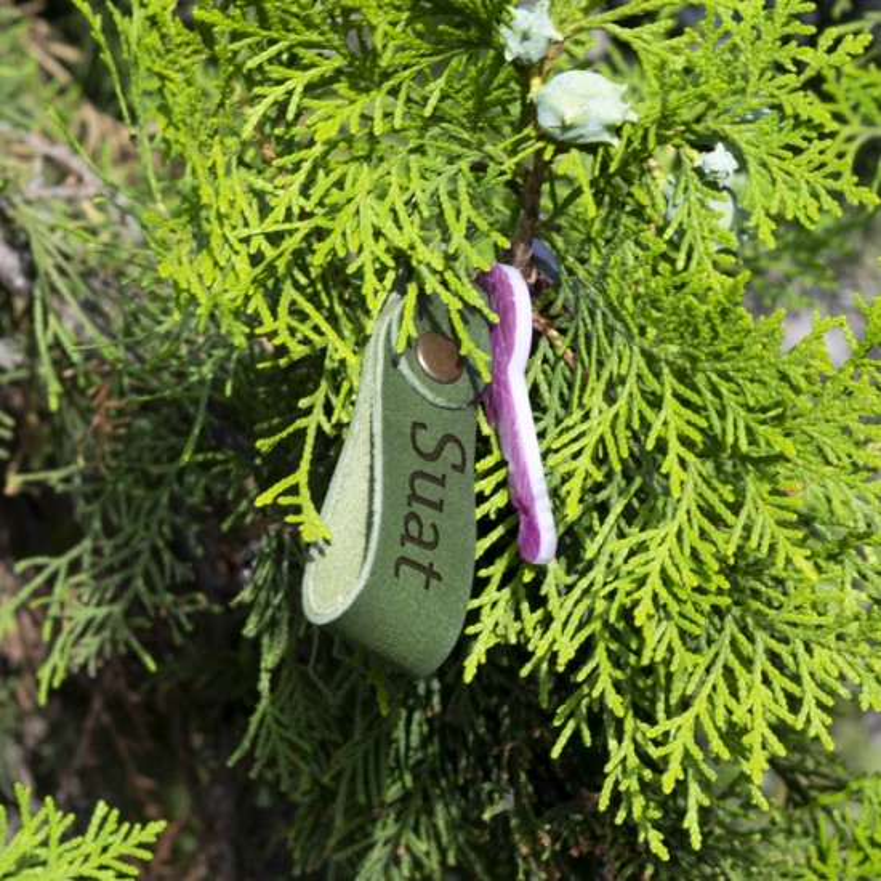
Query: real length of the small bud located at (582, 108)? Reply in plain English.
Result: I'd guess 2.2cm.
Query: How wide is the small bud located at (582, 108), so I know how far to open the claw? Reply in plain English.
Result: Around 1.6cm, I'd say.
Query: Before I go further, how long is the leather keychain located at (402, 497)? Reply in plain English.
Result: 7.9cm end to end.
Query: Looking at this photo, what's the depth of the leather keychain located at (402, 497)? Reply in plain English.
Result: About 39.4cm from the camera.
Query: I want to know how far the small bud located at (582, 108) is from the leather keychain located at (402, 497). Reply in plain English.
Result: About 9.2cm, straight-line.
